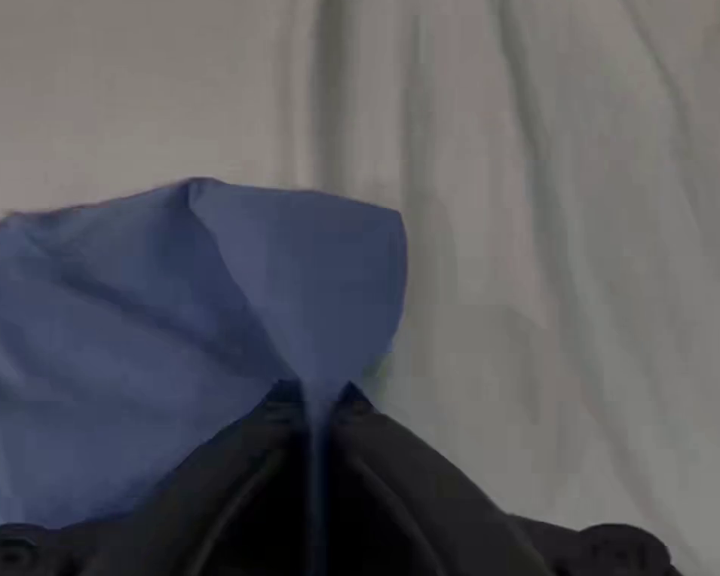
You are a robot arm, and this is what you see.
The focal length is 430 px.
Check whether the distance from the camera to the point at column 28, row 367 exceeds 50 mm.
Yes
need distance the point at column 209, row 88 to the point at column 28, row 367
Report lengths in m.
My estimate is 0.117 m.
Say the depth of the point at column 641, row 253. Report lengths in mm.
Maybe 148 mm.
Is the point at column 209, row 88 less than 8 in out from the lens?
Yes
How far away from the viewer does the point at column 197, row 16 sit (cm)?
14.4 cm or so.
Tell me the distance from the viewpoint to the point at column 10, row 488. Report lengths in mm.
Roughly 98 mm from the viewpoint.
